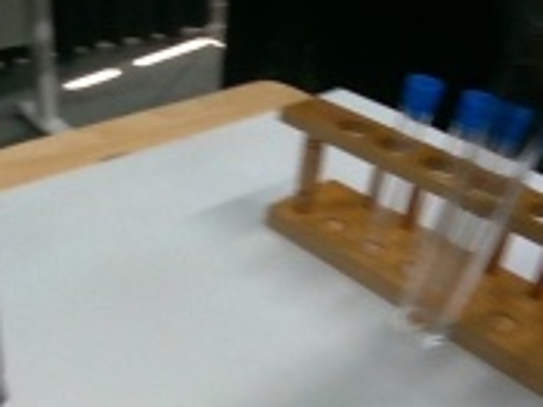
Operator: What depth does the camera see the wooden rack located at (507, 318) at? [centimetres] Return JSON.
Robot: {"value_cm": 37.8}
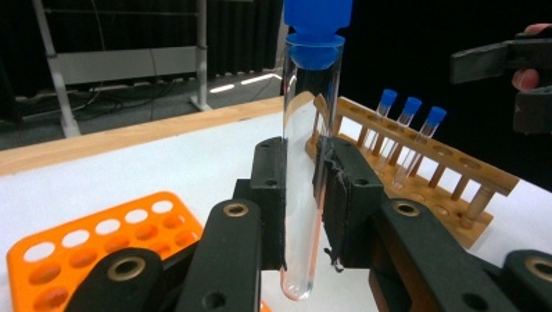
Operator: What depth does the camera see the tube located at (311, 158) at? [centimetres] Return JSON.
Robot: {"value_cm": 7.6}
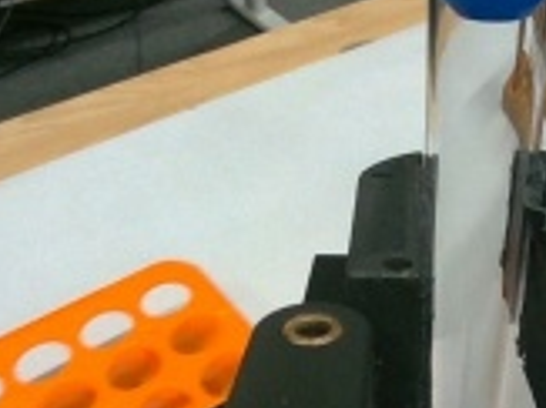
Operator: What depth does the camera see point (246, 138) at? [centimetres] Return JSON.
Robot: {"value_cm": 43.9}
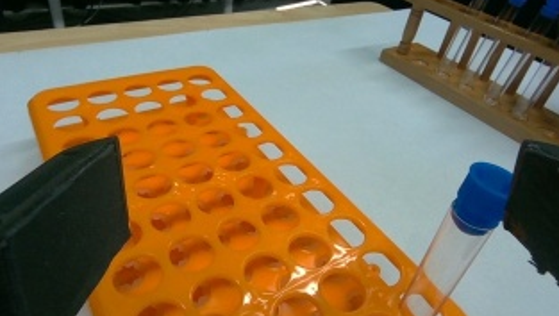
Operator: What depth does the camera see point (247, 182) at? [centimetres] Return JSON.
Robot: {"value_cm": 20.4}
